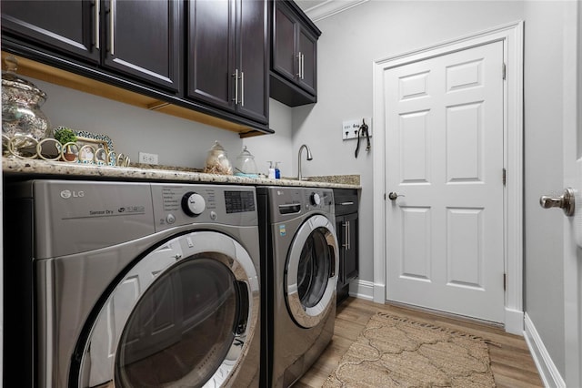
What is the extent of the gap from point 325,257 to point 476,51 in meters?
1.82

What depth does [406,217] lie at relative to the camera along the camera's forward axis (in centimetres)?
220

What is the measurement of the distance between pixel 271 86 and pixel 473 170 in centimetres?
166

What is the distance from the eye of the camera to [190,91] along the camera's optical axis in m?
1.47

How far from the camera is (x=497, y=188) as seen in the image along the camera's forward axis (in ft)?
6.13

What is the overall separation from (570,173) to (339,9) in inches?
98.2

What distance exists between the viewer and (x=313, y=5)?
254 cm

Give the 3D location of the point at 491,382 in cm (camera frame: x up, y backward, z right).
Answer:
(-90, -131, 96)

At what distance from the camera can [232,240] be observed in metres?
0.93

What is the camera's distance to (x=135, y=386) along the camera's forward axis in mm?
737

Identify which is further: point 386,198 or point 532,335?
point 386,198

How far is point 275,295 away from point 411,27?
228 centimetres

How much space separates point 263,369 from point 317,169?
182 centimetres

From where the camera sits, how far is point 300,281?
1401 millimetres

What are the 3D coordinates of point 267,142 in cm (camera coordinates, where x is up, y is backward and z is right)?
(47, -249, -21)

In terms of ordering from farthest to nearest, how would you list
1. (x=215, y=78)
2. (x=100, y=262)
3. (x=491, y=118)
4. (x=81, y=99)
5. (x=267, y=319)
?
(x=491, y=118) → (x=215, y=78) → (x=81, y=99) → (x=267, y=319) → (x=100, y=262)

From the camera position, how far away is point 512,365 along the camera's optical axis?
56.7 inches

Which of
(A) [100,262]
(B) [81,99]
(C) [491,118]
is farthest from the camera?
(C) [491,118]

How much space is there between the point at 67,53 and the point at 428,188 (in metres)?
2.24

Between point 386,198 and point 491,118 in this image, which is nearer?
point 491,118

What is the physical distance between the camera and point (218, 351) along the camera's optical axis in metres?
0.95

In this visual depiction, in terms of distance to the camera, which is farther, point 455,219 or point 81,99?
point 455,219

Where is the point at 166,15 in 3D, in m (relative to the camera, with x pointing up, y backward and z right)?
(0.87, -1.34, -0.61)
